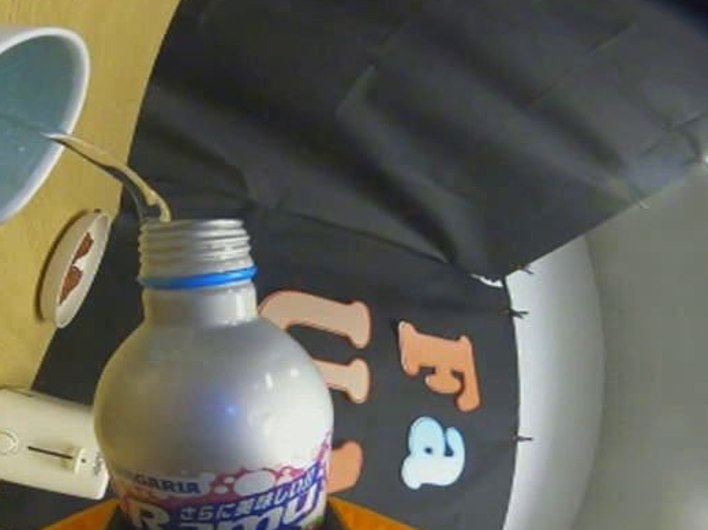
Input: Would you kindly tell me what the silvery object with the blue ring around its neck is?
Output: It is a metallic bottle with a threaded neck and no cap on.
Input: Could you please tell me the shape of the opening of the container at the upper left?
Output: The opening is round, though it looks like an oval from this angle.
Input: From the surface at (x=148, y=401), how far is the bottle at (x=216, y=435)?
Output: about 0.7 inches
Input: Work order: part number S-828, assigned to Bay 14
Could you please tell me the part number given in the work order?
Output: S-828
Input: Is it the case that the bottle at (x=216, y=435) is closer to the camera than the surface at (x=293, y=225)?
Output: yes
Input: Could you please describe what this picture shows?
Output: A silver bottle stands in the foreground near a tilted cup at the upper left, with colourful cut-out letters on a black sheet, a small white dish and a white device behind it.
